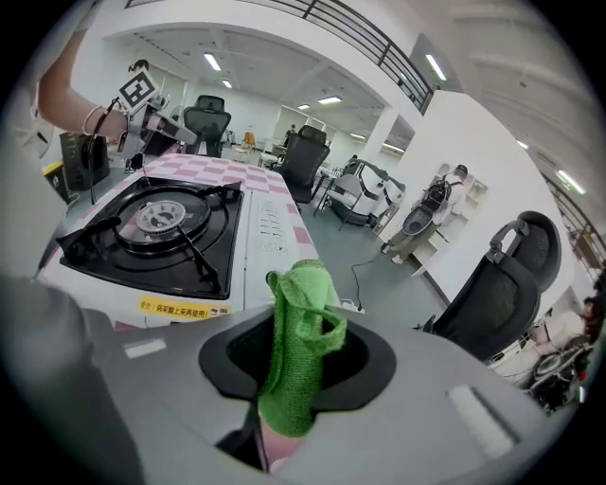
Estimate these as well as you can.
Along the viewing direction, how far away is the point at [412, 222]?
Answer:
172 centimeters
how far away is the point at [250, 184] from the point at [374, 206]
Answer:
261 centimeters
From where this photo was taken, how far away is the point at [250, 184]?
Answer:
49 centimeters
